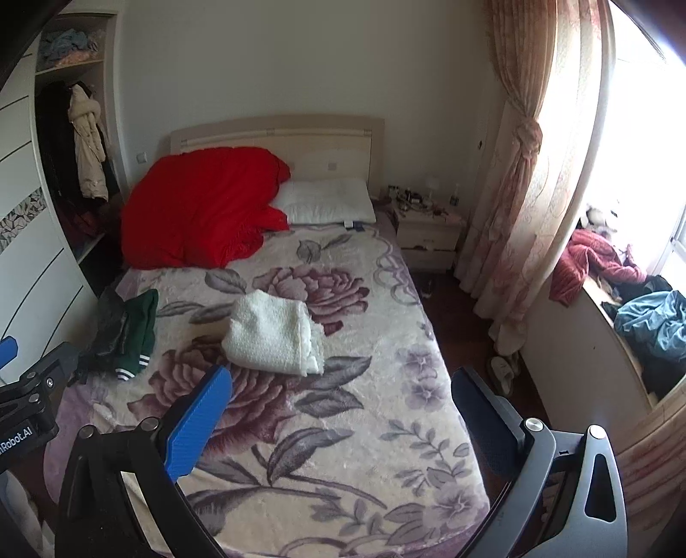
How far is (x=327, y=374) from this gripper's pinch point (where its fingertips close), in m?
0.643

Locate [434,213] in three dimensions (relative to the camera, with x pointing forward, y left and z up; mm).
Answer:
(1625, -597, 510)

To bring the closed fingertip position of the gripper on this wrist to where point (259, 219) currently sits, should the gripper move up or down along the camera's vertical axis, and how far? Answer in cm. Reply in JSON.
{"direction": "up", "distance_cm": 38.0}

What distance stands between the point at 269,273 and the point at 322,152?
875 millimetres

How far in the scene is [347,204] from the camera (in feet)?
4.687

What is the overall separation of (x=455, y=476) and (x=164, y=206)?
1.549 metres

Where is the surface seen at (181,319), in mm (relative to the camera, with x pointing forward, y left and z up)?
(839, 606, -106)

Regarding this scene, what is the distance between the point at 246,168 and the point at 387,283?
3.006 feet

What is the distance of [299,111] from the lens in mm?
1323

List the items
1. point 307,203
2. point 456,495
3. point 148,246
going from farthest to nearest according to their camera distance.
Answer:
point 307,203, point 148,246, point 456,495

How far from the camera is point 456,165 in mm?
1607

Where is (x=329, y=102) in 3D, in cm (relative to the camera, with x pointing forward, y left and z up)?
(130.0, 9.3, 114.4)

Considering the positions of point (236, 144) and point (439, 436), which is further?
point (236, 144)

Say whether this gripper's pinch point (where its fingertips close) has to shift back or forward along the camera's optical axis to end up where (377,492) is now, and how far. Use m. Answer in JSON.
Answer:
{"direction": "forward", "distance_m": 0.352}

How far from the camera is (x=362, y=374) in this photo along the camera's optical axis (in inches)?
29.42

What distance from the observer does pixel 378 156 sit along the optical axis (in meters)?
1.517

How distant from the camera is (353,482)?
500 mm

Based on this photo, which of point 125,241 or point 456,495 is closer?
point 456,495

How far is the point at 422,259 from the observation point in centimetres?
173.7

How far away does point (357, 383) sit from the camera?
0.720m

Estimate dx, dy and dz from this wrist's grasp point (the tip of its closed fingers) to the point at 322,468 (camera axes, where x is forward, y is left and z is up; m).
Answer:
(0.394, 0.053, -0.390)

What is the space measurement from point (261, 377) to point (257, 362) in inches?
2.25

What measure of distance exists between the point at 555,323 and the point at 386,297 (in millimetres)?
907

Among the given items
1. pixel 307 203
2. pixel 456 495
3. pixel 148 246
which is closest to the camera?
pixel 456 495

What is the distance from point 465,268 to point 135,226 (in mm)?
2072

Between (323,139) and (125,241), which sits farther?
(323,139)

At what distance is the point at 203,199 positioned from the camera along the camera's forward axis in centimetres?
105.3
